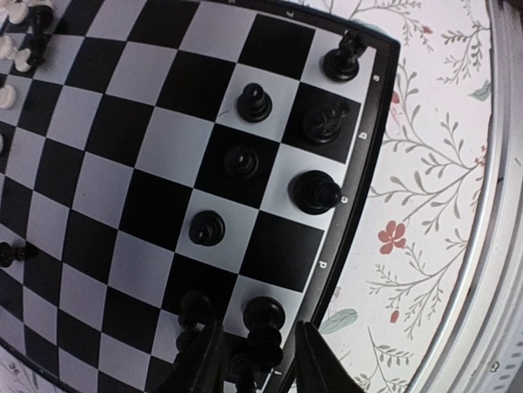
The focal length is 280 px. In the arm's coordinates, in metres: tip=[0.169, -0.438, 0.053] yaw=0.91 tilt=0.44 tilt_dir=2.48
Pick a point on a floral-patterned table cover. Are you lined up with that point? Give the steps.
Floral-patterned table cover: at (389, 300)
Going straight down, the gripper lands at: (260, 333)
Error right in the image ≈ 0.074 m
Error up in the image ≈ -0.011 m, after correcting for the viewing angle (in raw pixels, the point is above the landing spot)
Image right, in the arm's axes = (cos(yaw), sin(yaw)) = (cos(0.91), sin(0.91)) = (0.614, 0.790)
Image up, in the arm's axes = (-sin(yaw), cos(yaw)) = (-0.790, 0.614)
Move = error right × image right + error up × image up = 0.074 × (0.614, 0.790) + (-0.011) × (-0.790, 0.614) = (0.054, 0.052) m
New position = tip + move = (0.169, -0.438) + (0.054, 0.052) = (0.223, -0.386) m
Distance to move = √(0.054² + 0.052²) = 0.075 m
Lined up (within 0.02 m)? 0.075 ≥ 0.02, so no
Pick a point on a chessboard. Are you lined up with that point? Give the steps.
Chessboard: at (118, 130)
Going straight down, the gripper lands at: (260, 333)
Error right in the image ≈ -0.069 m
Error up in the image ≈ 0.083 m
Image right, in the arm's axes = (cos(yaw), sin(yaw)) = (cos(0.91), sin(0.91)) = (0.614, 0.790)
Image up, in the arm's axes = (-sin(yaw), cos(yaw)) = (-0.790, 0.614)
Move = error right × image right + error up × image up = -0.069 × (0.614, 0.790) + 0.083 × (-0.790, 0.614) = (-0.108, -0.004) m
New position = tip + move = (0.169, -0.438) + (-0.108, -0.004) = (0.061, -0.442) m
Distance to move = √((-0.108)² + (-0.004)²) = 0.108 m
Lined up (within 0.02 m)? 0.108 ≥ 0.02, so no
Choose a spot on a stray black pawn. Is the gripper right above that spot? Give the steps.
Stray black pawn: at (255, 102)
Going straight down, the gripper lands at: (260, 333)
Error right in the image ≈ -0.002 m
Error up in the image ≈ 0.087 m
Image right, in the arm's axes = (cos(yaw), sin(yaw)) = (cos(0.91), sin(0.91)) = (0.614, 0.790)
Image up, in the arm's axes = (-sin(yaw), cos(yaw)) = (-0.790, 0.614)
Move = error right × image right + error up × image up = -0.002 × (0.614, 0.790) + 0.087 × (-0.790, 0.614) = (-0.070, 0.052) m
New position = tip + move = (0.169, -0.438) + (-0.070, 0.052) = (0.099, -0.386) m
Distance to move = √((-0.070)² + 0.052²) = 0.087 m
Lined up (within 0.02 m)? 0.087 ≥ 0.02, so no
